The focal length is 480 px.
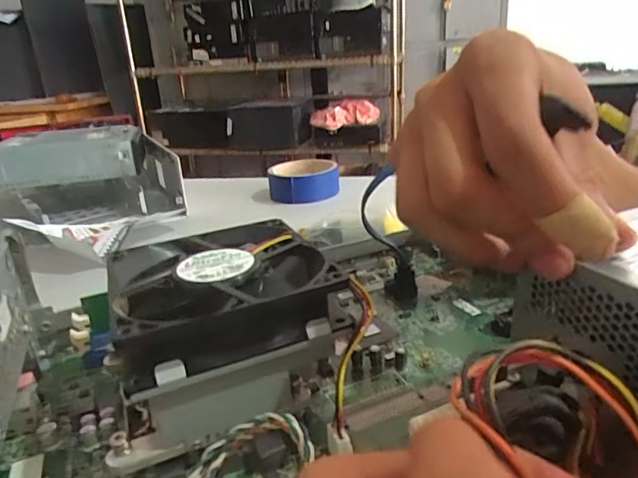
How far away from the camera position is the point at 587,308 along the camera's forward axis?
0.17 m

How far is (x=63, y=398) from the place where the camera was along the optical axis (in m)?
0.25

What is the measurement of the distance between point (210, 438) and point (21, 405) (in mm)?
99

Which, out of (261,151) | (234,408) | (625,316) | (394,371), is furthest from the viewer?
(261,151)

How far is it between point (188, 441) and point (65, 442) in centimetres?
7.1

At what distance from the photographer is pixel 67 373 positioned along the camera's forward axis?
0.886 feet

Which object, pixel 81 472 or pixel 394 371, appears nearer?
pixel 81 472

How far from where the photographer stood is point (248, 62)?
7.695 feet

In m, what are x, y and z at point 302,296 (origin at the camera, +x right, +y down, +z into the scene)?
(-0.006, 0.022, 0.185)

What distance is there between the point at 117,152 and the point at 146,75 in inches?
87.64

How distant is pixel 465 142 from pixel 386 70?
2351mm

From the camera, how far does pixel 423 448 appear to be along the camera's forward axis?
0.371ft

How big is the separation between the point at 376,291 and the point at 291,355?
0.15 meters

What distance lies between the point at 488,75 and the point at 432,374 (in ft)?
0.48

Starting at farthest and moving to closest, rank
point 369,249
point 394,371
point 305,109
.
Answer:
1. point 305,109
2. point 369,249
3. point 394,371

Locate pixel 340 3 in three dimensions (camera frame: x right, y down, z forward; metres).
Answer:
(0.103, -1.120, 2.275)

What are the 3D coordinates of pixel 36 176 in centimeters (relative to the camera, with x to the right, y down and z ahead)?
(-32.2, -7.2, 54.8)

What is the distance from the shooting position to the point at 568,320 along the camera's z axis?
0.18m

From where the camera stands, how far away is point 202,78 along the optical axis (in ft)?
8.67

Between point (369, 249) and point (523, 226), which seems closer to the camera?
point (523, 226)

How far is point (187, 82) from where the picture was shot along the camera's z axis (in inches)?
105.15

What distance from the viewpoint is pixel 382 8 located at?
2.34 metres
